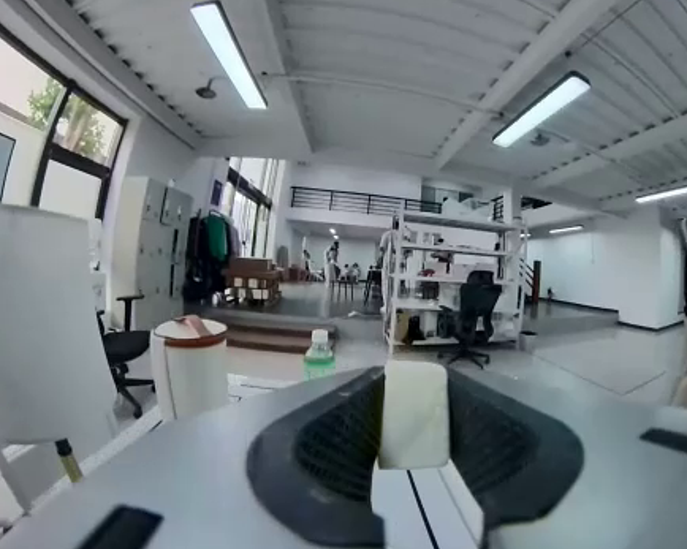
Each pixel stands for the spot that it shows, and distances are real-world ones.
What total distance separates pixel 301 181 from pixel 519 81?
5749 millimetres

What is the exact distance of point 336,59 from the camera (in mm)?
1674

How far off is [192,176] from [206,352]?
4.281 meters

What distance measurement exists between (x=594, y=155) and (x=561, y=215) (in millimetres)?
3449

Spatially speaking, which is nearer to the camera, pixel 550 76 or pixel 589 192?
pixel 550 76

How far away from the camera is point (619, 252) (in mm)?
3353

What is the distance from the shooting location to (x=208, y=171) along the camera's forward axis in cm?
400.8

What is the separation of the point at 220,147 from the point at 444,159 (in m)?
3.409

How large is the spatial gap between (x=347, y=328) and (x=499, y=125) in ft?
11.188

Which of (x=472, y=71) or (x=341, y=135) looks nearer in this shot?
(x=472, y=71)

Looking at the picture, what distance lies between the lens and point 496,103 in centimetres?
158.0

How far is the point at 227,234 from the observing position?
421.1cm

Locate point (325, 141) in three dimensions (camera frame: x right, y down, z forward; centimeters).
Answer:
(-34.0, -195.8, 331.9)

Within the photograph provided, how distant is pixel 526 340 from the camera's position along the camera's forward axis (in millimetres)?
2722

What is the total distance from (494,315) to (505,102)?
2701mm

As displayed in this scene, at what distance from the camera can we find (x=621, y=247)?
10.823ft

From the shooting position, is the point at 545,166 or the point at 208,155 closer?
the point at 545,166

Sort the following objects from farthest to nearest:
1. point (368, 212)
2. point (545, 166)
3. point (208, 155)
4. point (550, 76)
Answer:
point (368, 212)
point (208, 155)
point (545, 166)
point (550, 76)

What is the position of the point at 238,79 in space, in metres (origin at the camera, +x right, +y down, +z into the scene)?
(-0.948, -1.532, 1.609)

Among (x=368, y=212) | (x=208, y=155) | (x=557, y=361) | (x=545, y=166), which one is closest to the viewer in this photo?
(x=557, y=361)

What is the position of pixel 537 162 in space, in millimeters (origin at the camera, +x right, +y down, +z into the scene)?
(2855, -1711, 2607)

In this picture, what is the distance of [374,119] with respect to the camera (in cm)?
255.6

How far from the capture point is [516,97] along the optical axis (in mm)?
1552
